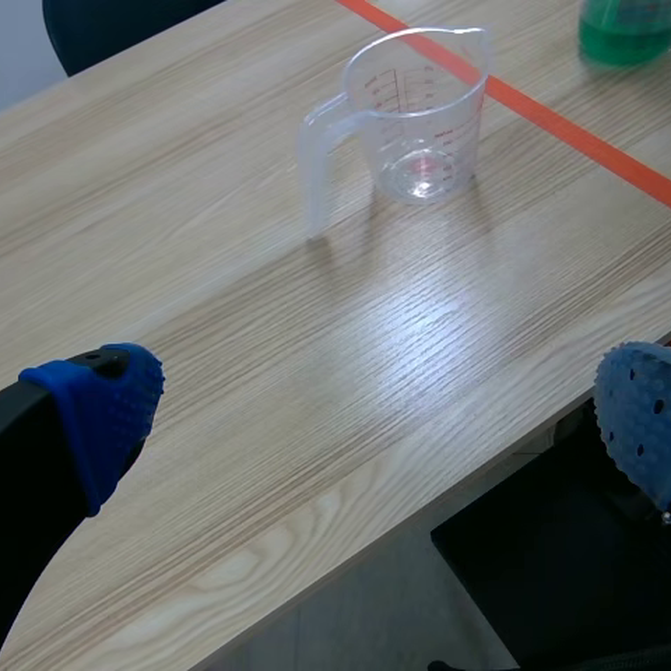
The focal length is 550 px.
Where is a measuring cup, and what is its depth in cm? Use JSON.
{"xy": [413, 115], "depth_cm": 31.5}
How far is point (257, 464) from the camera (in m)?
0.310
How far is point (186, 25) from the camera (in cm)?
61.0
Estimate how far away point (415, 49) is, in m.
0.367
